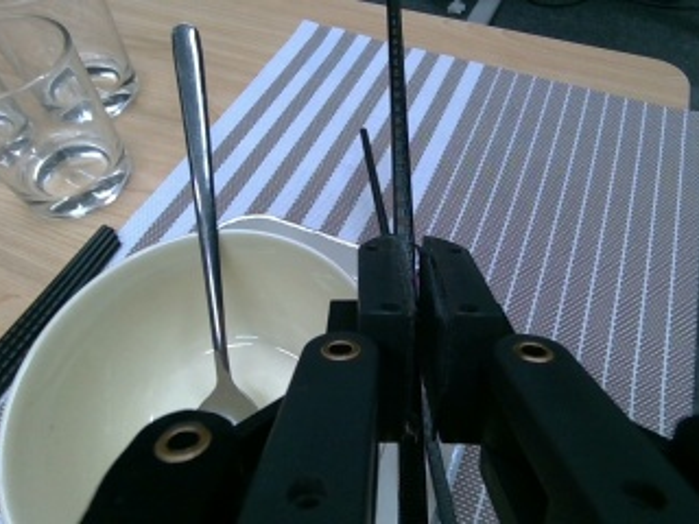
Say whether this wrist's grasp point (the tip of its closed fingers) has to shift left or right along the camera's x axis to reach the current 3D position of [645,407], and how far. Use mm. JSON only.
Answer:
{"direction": "right", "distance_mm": 118}

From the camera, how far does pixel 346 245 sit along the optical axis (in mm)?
241

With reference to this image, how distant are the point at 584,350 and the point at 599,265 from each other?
52mm

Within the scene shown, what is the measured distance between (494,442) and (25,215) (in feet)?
1.007

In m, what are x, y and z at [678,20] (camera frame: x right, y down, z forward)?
(1.044, -0.767, 1.449)

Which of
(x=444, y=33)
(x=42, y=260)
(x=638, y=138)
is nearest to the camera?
(x=42, y=260)

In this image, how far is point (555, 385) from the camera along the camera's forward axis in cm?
6.3

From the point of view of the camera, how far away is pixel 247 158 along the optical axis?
303mm

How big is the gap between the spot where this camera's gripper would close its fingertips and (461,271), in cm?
2.3

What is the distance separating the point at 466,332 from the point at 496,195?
0.217 m

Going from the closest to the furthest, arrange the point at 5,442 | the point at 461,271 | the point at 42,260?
the point at 461,271 < the point at 5,442 < the point at 42,260

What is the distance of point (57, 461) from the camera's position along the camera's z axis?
0.521 ft

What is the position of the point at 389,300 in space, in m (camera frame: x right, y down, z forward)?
(0.007, 0.007, 0.082)

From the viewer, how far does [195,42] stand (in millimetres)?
173

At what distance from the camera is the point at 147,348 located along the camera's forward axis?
0.634 ft

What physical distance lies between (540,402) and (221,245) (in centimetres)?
14.6

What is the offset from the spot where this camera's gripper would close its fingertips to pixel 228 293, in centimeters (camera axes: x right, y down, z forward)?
(-6.3, 0.7, 8.6)

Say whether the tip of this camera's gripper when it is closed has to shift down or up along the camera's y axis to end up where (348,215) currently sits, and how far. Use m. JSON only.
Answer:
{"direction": "up", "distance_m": 0.033}

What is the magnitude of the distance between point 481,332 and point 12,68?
0.306 m

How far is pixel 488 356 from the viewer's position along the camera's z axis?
0.244 feet

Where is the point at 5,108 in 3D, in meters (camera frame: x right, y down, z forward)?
(-0.153, -0.069, 0.217)

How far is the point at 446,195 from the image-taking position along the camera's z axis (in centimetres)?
27.7

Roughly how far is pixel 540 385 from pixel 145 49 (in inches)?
16.11

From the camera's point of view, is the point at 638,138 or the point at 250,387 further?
the point at 638,138

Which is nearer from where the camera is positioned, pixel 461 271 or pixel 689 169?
pixel 461 271

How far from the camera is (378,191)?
27.8 cm
